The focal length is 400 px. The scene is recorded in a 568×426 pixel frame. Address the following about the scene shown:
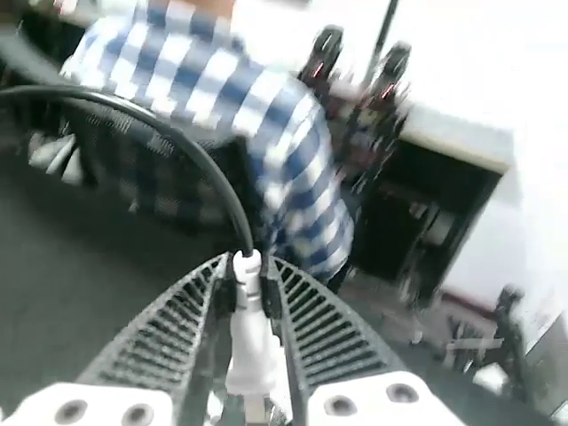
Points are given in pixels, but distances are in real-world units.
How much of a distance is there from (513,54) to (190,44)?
1180 mm

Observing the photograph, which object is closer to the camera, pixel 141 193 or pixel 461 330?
pixel 141 193

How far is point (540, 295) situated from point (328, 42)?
102.2cm

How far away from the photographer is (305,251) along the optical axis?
638 mm

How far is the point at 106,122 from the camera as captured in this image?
1.857ft

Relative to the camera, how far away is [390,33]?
142.8 cm

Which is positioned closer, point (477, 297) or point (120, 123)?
point (120, 123)

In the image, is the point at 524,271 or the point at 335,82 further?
the point at 524,271

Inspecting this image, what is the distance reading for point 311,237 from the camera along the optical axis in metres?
0.62

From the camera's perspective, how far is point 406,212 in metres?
1.32

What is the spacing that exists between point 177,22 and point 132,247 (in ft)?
0.95

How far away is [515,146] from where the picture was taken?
4.363 feet

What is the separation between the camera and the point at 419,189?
1355mm

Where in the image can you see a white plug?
(248,342)

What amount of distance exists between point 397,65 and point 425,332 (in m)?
0.88

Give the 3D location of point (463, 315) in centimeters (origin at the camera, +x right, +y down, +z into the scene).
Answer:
(67.6, 39.4, 148.2)

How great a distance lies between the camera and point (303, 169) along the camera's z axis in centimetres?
55.2

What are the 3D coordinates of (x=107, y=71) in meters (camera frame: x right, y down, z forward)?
(-0.227, -0.181, 0.537)
